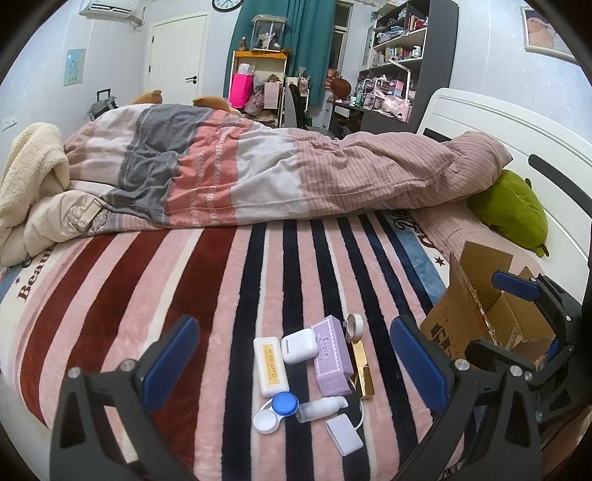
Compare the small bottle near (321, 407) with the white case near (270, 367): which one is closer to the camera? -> the small bottle
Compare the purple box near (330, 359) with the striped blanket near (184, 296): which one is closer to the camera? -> the purple box
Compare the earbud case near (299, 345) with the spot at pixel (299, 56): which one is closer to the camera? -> the earbud case near (299, 345)
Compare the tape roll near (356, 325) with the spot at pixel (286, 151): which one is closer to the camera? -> the tape roll near (356, 325)
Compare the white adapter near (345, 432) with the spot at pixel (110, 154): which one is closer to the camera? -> the white adapter near (345, 432)
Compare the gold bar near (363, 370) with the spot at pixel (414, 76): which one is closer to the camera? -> the gold bar near (363, 370)
